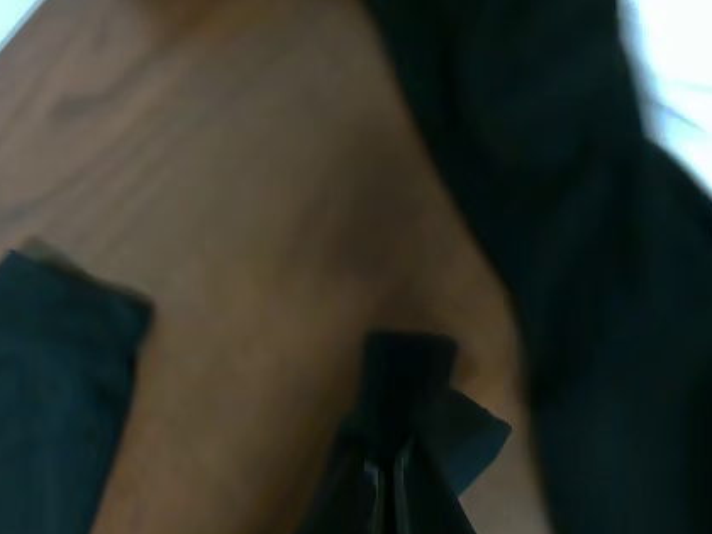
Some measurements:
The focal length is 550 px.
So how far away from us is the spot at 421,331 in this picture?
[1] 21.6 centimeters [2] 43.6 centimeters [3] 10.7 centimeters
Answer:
1
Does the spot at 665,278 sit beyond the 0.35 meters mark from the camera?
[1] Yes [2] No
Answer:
2
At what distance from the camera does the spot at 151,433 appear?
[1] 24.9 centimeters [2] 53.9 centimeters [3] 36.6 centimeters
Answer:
1
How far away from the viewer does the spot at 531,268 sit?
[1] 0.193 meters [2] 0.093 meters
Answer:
1
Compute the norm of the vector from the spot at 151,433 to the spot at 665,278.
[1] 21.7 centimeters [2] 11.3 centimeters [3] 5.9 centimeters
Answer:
1
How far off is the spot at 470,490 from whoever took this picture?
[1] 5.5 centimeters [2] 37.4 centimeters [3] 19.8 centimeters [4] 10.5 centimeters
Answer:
3
